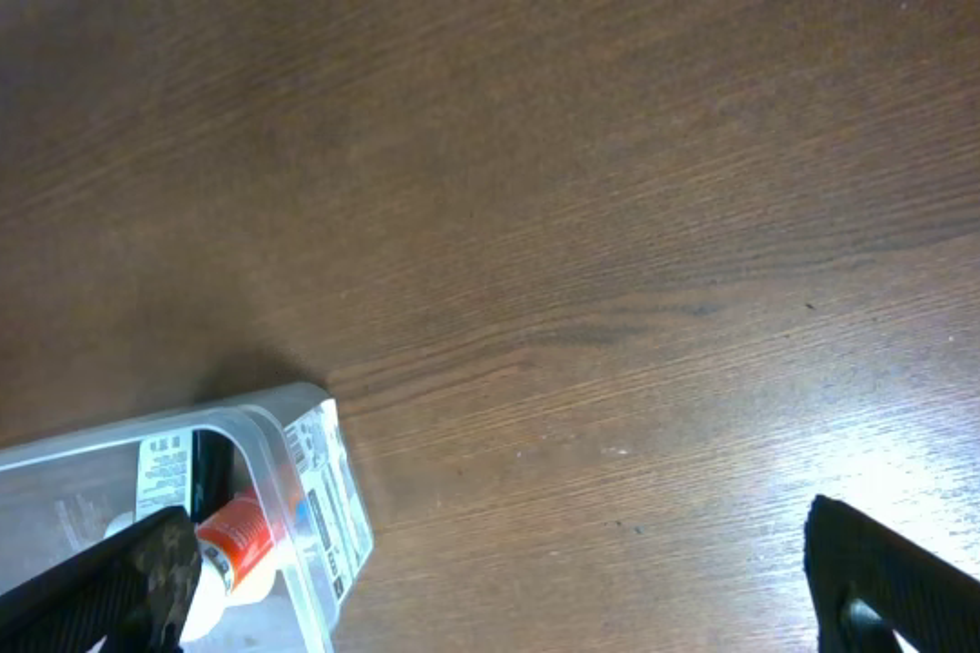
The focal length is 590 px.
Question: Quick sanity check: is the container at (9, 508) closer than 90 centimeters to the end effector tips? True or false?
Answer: true

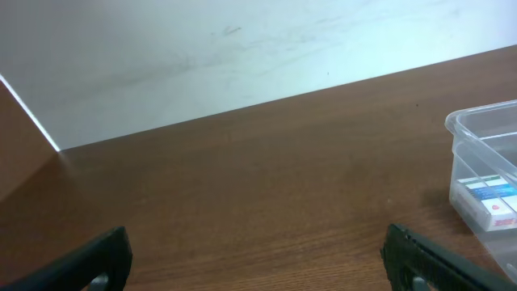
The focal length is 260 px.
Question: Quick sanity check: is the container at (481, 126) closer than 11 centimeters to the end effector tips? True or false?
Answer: false

